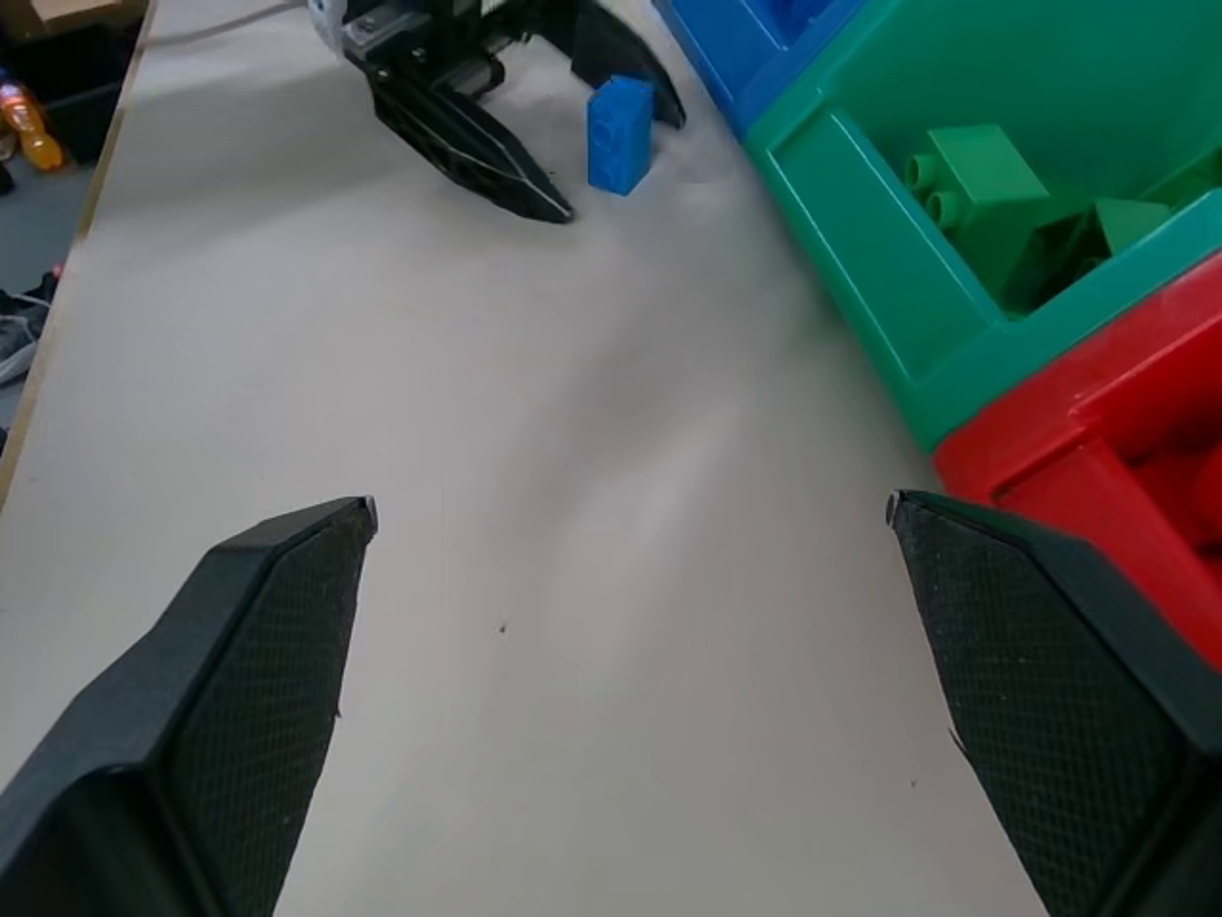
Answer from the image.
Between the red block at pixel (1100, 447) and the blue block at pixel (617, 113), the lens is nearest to the red block.
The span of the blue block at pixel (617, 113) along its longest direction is 3.6 centimeters.
